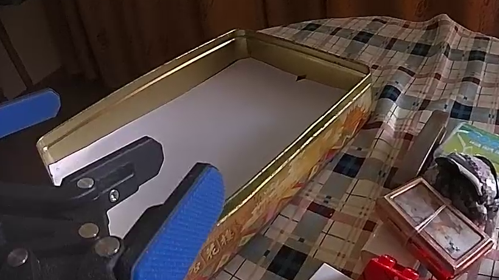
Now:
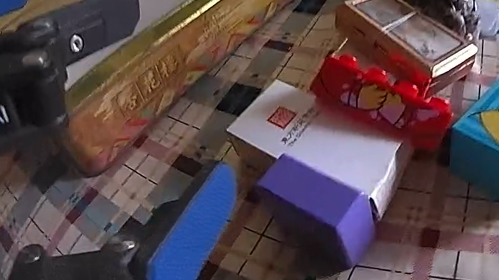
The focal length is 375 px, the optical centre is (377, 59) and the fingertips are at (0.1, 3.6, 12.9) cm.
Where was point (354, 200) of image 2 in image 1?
out of view
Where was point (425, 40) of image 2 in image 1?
[451, 237]
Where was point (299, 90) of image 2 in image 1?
[345, 276]
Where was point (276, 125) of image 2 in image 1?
out of view
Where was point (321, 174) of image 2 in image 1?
out of view
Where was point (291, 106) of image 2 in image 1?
out of view
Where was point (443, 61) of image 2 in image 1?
[465, 258]
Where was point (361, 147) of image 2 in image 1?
out of view
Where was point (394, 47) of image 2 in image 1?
[425, 246]
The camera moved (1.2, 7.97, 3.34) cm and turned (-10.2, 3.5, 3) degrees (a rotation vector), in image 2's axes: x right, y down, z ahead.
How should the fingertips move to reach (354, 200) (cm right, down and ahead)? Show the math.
Same point in image 1: out of view, so can't triangulate
Estimated depth ≈ 12.1 cm
Right of the camera ≈ -0.8 cm
Down from the camera ≈ 4.8 cm
From the fingertips = (right, down, depth) − fingertips = (-0.8, 4.8, 12.1) − (0.1, 3.6, 12.9) = (-0.9, 1.2, -0.8) cm
Between the fingers? yes
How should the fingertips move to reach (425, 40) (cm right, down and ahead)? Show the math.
Same point in image 1: (451, 237)
Lens distortion: too large to triangulate
Estimated depth ≈ 19.9 cm
Right of the camera = (x − centre x) × depth ÷ focal length = (425 − 377) × 19.9 ÷ 375 = 2.5 cm
Down from the camera = (y − centre y) × depth ÷ focal length = (40 − 59) × 19.9 ÷ 375 = -1.0 cm
From the fingertips = (right, down, depth) − fingertips = (2.5, -1.0, 19.9) − (0.1, 3.6, 12.9) = (2.4, -4.6, 7.0) cm
Between the fingers? no
